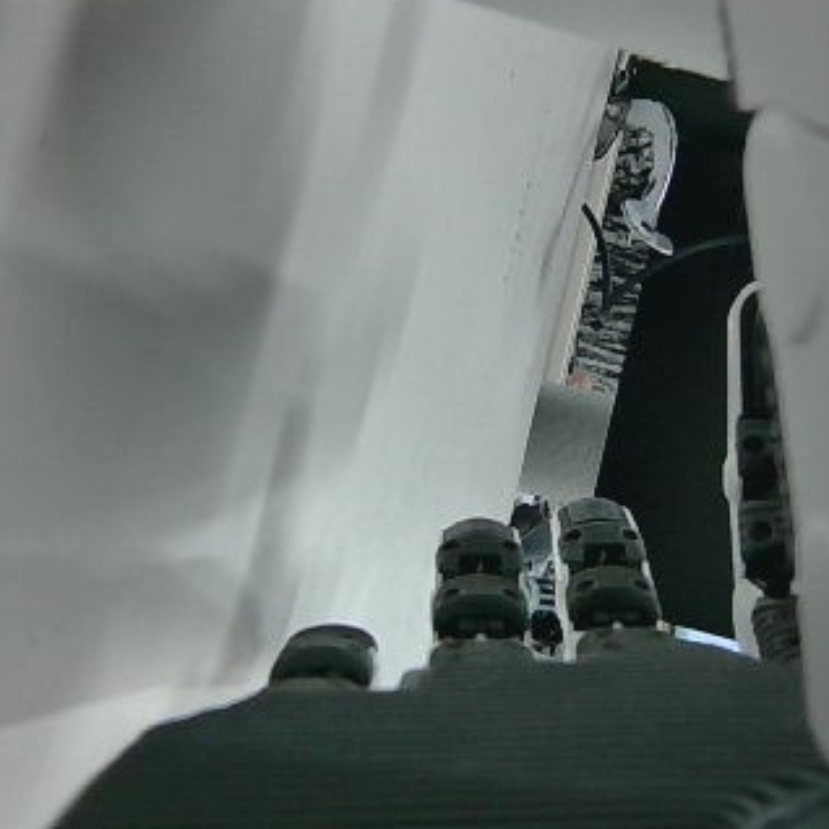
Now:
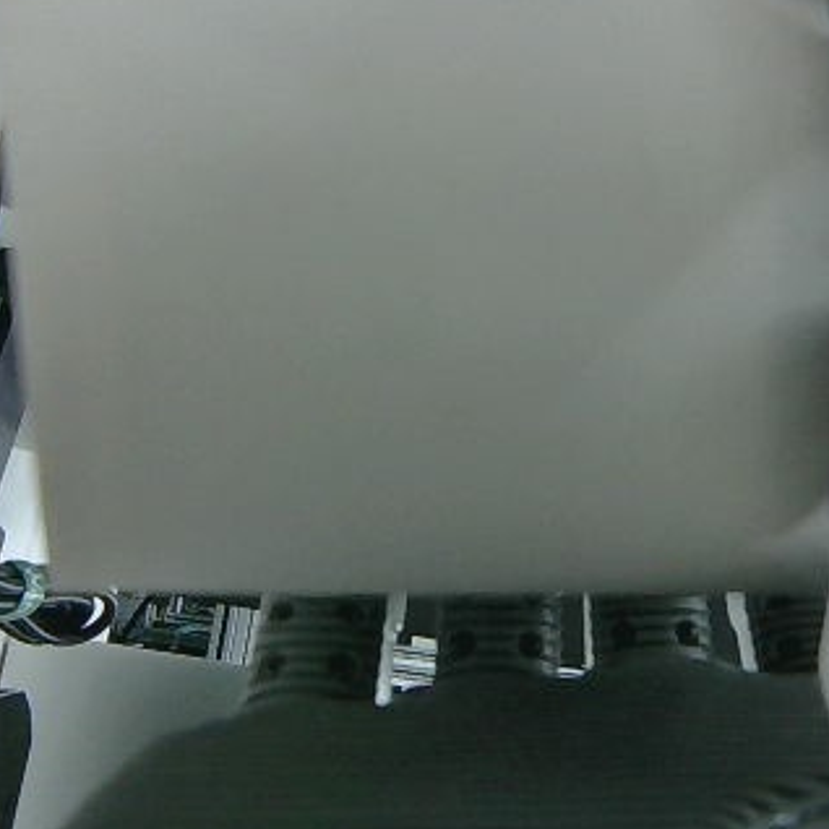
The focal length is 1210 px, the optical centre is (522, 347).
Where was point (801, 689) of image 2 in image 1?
on the gripper
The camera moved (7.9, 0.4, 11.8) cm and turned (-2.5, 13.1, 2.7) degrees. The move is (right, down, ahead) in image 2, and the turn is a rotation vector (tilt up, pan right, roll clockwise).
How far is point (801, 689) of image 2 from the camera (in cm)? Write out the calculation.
In image 1: it moves with the camera, so can't triangulate
Depth by eye ≈ 10.8 cm
